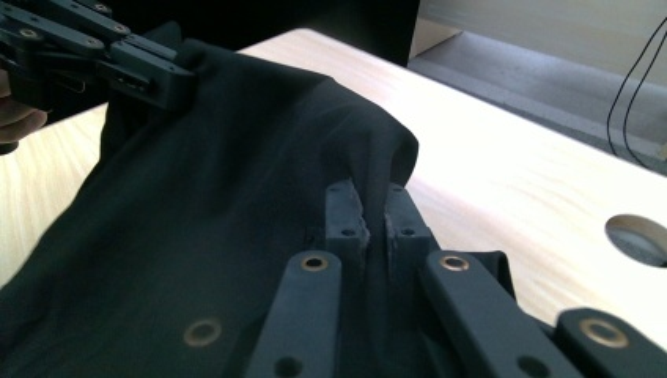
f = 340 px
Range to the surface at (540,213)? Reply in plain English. Close to 28.8 centimeters.
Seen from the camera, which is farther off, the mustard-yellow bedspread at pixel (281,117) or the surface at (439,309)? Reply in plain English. I can't find the mustard-yellow bedspread in this picture.
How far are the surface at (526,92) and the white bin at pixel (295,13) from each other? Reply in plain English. I can't spot any white bin.
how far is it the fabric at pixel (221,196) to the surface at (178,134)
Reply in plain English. Approximately 4.5 centimeters.
